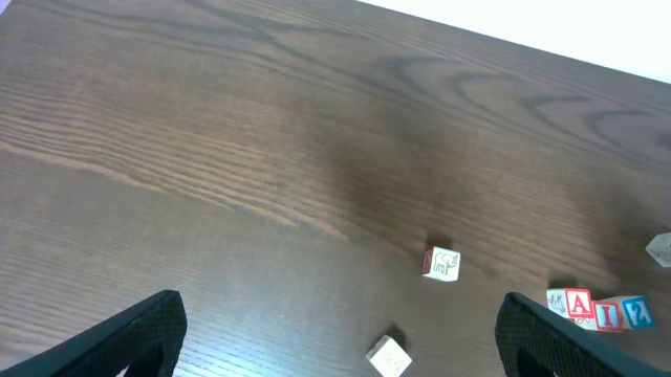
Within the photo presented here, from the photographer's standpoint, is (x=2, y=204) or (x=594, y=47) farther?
(x=594, y=47)

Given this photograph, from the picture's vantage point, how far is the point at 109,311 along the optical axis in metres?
0.345

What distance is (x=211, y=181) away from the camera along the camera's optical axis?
397 mm

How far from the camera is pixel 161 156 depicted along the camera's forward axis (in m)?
0.401

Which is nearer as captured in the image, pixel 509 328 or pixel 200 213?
pixel 509 328

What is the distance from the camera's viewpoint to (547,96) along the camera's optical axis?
47.9cm

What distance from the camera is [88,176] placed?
15.17 inches

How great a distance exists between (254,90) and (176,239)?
207 millimetres

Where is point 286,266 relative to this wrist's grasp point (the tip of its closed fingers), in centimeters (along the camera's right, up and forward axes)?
(-5.5, -5.2, 28.0)

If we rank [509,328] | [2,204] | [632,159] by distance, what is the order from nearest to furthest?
[509,328] → [2,204] → [632,159]

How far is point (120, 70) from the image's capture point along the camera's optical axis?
1.414 feet

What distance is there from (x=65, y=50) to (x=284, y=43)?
280 mm

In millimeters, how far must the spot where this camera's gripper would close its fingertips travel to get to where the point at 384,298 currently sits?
297

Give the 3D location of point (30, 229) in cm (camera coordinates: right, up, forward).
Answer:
(-33.0, -4.4, 36.2)

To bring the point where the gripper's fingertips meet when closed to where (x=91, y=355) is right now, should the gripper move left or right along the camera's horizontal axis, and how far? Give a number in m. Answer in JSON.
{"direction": "left", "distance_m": 0.044}

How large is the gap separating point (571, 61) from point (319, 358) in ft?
1.781

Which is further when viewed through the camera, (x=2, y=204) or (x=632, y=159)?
(x=632, y=159)

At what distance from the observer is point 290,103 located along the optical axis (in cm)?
43.9

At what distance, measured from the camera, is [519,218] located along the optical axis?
0.418 meters

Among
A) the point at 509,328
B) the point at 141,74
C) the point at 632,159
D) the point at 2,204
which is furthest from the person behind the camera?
the point at 632,159

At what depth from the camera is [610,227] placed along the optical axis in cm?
42.5

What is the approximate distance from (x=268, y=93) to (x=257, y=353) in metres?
0.306

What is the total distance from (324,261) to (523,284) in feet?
0.764

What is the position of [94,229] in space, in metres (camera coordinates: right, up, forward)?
(-0.265, -0.045, 0.368)

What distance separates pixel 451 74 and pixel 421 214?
21.0 centimetres

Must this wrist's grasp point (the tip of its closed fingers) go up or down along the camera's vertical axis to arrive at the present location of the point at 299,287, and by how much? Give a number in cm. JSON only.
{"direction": "down", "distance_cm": 7.3}

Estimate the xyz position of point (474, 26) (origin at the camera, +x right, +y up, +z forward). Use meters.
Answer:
(0.202, 0.240, 0.500)
